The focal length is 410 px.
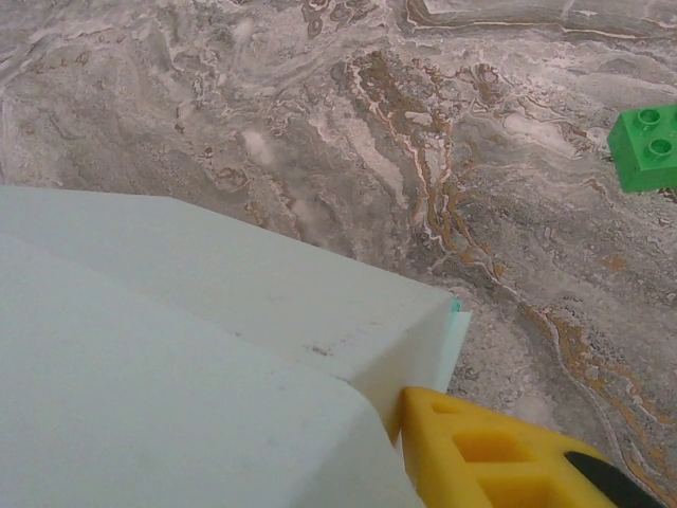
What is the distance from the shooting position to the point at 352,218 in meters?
0.22

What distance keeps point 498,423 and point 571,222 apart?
149 millimetres

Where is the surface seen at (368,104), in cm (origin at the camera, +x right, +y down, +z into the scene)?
(1.7, -8.9, 24.5)

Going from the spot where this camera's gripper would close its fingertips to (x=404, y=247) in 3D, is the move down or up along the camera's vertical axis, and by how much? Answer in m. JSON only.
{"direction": "up", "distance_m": 0.039}

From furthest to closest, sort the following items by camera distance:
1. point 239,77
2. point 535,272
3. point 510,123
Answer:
point 239,77 > point 510,123 > point 535,272

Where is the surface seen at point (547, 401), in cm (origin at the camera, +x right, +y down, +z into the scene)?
(8.3, 5.9, 16.4)

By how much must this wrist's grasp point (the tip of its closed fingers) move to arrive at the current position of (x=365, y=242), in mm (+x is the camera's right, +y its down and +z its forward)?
(12, -41, 117)

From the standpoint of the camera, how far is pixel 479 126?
8.72 inches

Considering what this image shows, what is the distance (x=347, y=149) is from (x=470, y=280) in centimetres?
10.2

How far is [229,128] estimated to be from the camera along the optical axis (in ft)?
0.87

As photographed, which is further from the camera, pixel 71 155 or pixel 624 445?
pixel 71 155

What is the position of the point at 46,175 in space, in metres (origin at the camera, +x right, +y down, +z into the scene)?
(-0.207, -0.056, 0.288)

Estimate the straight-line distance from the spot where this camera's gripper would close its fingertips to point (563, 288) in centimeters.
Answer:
13.1

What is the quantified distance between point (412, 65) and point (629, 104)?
0.12m

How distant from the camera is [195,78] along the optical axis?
291 mm

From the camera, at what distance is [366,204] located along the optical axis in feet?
0.72

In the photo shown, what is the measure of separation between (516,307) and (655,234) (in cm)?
6.9

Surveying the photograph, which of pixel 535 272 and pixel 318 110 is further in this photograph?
pixel 318 110

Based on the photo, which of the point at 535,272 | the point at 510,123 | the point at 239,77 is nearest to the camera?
the point at 535,272

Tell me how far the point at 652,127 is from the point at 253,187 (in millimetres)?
197

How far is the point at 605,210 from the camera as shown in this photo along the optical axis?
189 mm

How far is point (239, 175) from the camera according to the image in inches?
9.71

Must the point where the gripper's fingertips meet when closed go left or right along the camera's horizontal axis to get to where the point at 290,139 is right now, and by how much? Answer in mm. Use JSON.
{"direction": "left", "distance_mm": 31}

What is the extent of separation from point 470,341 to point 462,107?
5.11 inches

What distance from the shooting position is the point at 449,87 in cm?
23.7

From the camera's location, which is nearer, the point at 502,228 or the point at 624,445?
the point at 624,445

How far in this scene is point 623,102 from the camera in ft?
0.68
